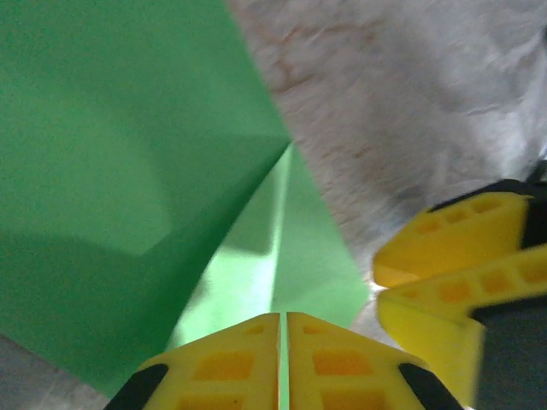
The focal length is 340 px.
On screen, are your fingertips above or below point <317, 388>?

above

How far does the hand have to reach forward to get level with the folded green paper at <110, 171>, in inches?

0.5

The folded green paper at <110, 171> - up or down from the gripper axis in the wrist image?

up

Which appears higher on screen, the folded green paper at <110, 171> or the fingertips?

the folded green paper at <110, 171>

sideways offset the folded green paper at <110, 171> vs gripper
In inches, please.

left by 1.8

